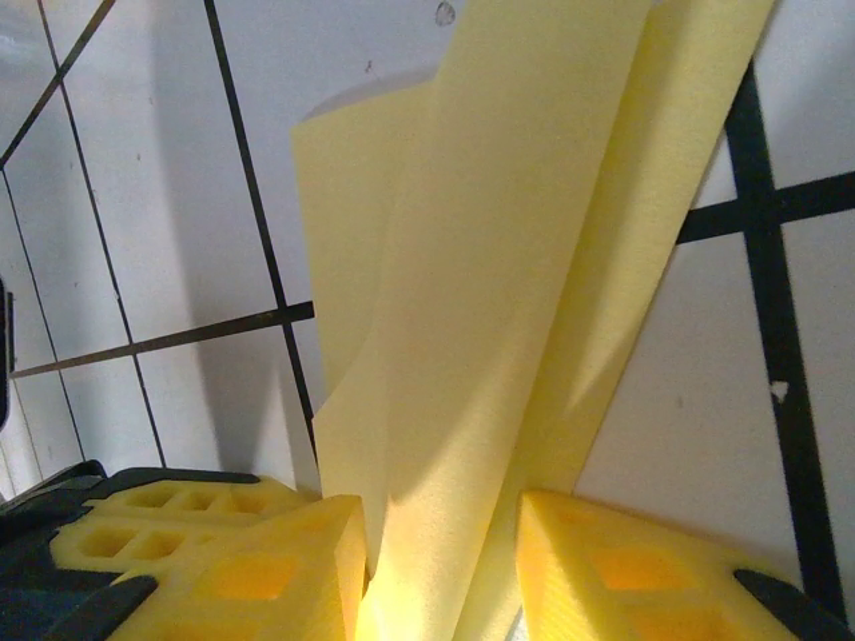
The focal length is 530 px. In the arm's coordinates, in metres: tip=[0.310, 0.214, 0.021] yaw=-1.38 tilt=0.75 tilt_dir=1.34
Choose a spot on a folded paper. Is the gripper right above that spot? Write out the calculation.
Folded paper: at (494, 266)
Spot straight below the gripper: (451, 512)
Offset right in the image ≈ 0.009 m
Offset up in the image ≈ 0.044 m
Image right, in the arm's axes = (cos(yaw), sin(yaw)) = (cos(-1.38), sin(-1.38)) = (0.190, -0.982)
Image up, in the arm's axes = (-sin(yaw), cos(yaw)) = (0.982, 0.190)
Move = offset right × image right + offset up × image up = 0.009 × (0.190, -0.982) + 0.044 × (0.982, 0.190) = (0.045, 0.000) m
New position = tip + move = (0.310, 0.214) + (0.045, 0.000) = (0.355, 0.214) m
Distance to move = √(0.045² + 0.000²) = 0.045 m
Lined up (within 0.02 m)? 0.045 ≥ 0.02, so no
